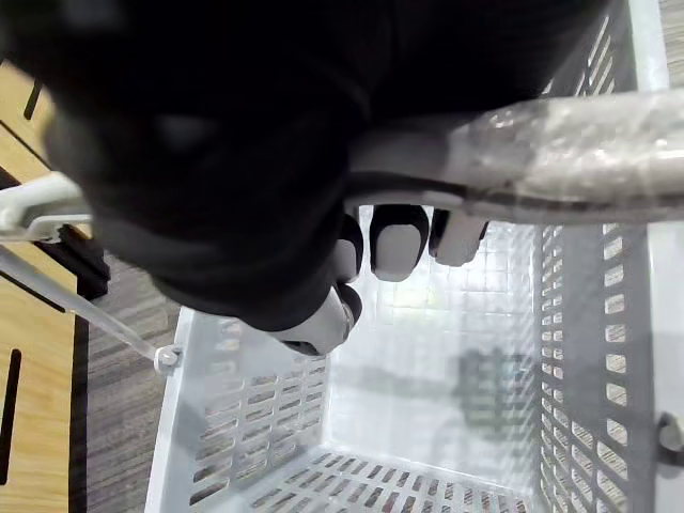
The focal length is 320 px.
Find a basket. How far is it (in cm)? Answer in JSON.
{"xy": [483, 390], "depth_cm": 31.0}
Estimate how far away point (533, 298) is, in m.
0.30
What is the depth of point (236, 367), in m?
0.24
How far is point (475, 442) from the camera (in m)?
0.31
